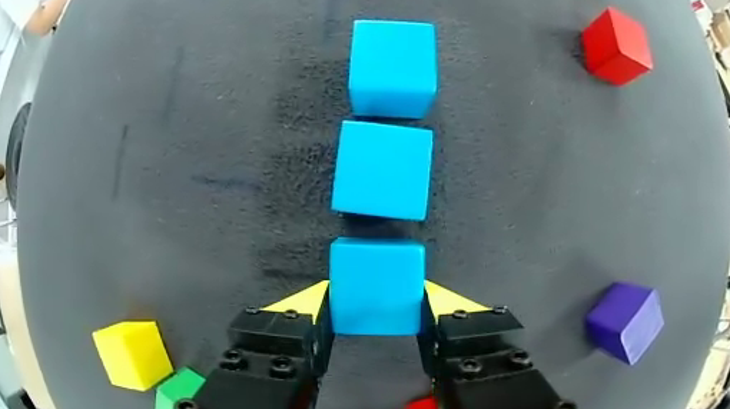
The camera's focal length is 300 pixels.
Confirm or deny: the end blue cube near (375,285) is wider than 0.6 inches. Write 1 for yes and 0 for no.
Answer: 1
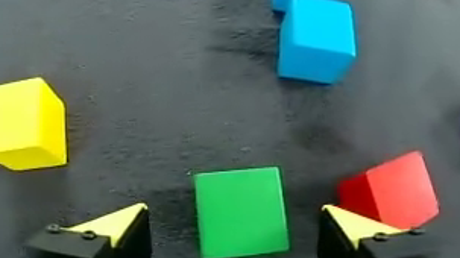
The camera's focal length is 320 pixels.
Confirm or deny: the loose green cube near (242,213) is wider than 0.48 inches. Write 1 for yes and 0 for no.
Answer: 1
